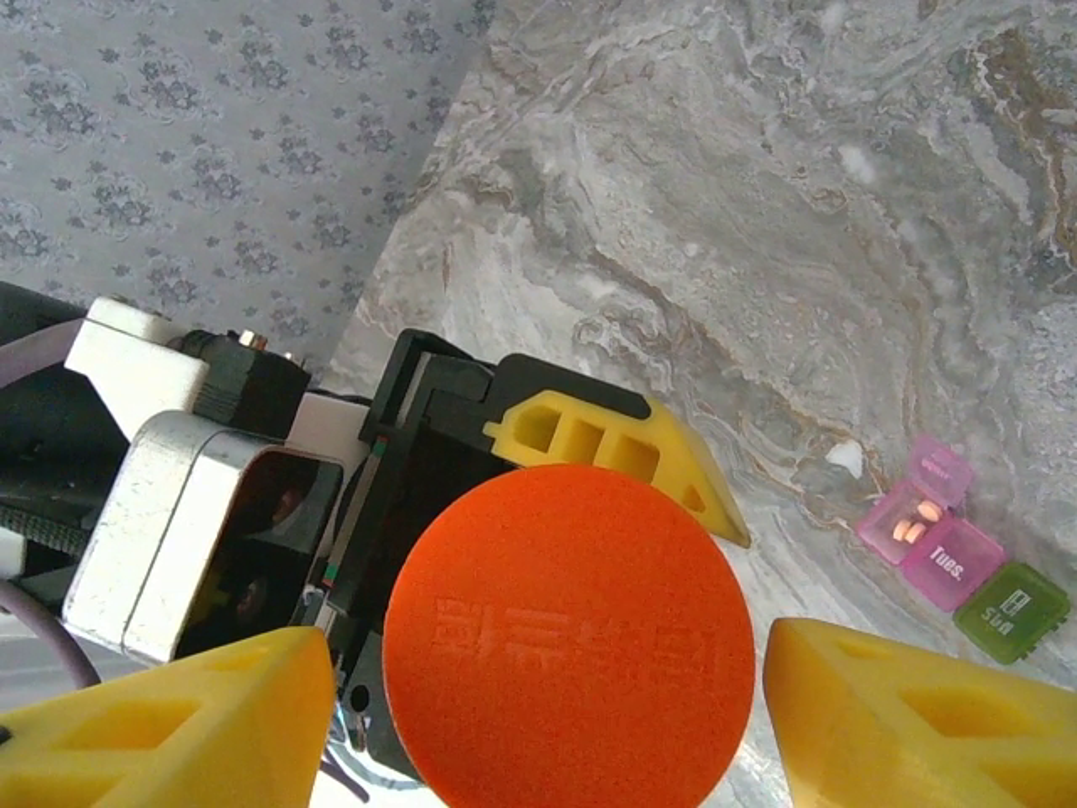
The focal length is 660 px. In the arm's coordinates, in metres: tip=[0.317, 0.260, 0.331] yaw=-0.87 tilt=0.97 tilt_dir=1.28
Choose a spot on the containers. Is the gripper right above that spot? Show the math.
Containers: at (960, 564)
Spot straight below the gripper: (548, 653)
Error right in the picture ≈ 0.017 m
Error up in the picture ≈ 0.026 m
Picture right, in the arm's axes = (cos(yaw), sin(yaw)) = (cos(-0.87), sin(-0.87)) = (0.645, -0.764)
Picture up, in the arm's axes = (-sin(yaw), cos(yaw)) = (0.764, 0.645)
Move = error right · picture right + error up · picture up = 0.017 · (0.645, -0.764) + 0.026 · (0.764, 0.645) = (0.031, 0.004) m
Target = tip + move = (0.317, 0.260) + (0.031, 0.004) = (0.348, 0.264) m
Distance to move = √(0.031² + 0.004²) = 0.031 m
Lined up (within 0.02 m)? 0.031 ≥ 0.02, so no
